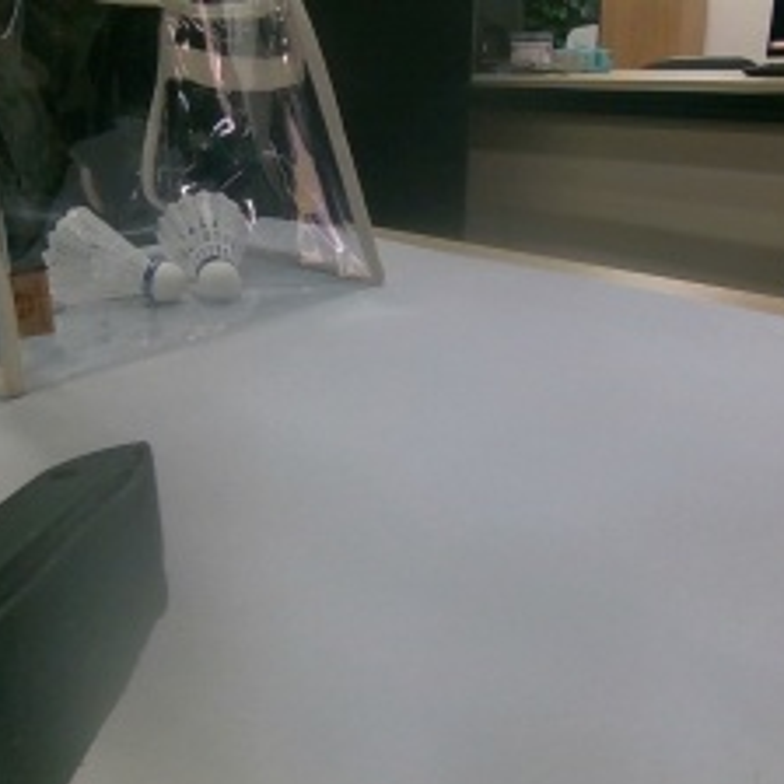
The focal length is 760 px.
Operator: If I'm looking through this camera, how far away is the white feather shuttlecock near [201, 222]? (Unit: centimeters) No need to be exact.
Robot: It's 44cm away.
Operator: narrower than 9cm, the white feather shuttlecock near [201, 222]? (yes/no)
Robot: yes
